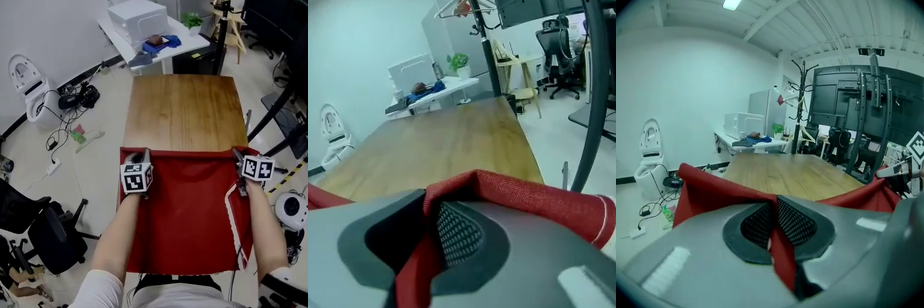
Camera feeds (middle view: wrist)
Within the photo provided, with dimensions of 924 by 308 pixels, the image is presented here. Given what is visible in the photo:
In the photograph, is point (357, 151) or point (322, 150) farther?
point (322, 150)

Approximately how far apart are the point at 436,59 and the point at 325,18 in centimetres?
157.0

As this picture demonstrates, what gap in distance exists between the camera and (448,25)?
87.4 cm

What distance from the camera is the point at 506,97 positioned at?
1084 mm

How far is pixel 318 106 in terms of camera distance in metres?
1.148

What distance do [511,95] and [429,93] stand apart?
72.5 cm

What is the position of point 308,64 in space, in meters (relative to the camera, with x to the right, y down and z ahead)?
(-1.897, -1.031, 0.818)

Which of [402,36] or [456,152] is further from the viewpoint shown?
[402,36]

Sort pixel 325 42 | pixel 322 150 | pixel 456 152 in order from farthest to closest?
pixel 322 150 → pixel 325 42 → pixel 456 152

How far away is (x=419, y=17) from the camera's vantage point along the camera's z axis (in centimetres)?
109.8

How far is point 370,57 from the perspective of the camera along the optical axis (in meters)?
1.138

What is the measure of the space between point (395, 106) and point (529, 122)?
1467 mm

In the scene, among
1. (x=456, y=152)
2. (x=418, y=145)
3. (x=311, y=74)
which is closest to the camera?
(x=456, y=152)

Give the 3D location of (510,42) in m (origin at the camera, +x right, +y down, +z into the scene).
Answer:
(0.717, -1.395, 1.448)

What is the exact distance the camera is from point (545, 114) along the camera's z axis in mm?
1603

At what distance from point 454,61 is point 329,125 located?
5.966 ft

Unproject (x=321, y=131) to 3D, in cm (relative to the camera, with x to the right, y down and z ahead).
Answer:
(-181.3, -20.6, 122.0)

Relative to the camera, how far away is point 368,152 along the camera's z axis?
402mm

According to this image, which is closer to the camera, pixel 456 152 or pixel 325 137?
pixel 456 152

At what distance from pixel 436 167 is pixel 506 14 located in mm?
747

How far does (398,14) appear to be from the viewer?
3.220 feet

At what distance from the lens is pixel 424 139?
1.267 ft

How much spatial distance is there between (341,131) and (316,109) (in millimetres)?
543
